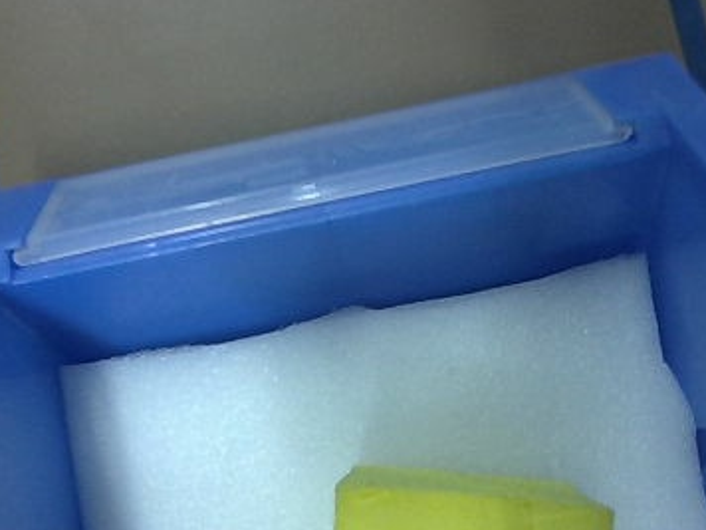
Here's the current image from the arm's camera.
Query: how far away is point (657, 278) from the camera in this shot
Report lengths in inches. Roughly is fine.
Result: 10 inches.
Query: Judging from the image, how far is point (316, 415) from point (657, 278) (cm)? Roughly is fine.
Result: 10 centimeters.
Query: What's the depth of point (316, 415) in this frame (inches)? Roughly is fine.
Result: 10 inches.
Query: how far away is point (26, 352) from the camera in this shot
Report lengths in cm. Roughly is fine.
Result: 25 centimeters.
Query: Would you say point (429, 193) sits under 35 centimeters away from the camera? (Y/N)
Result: Y.
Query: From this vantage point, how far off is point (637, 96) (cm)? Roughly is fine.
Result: 23 centimeters.
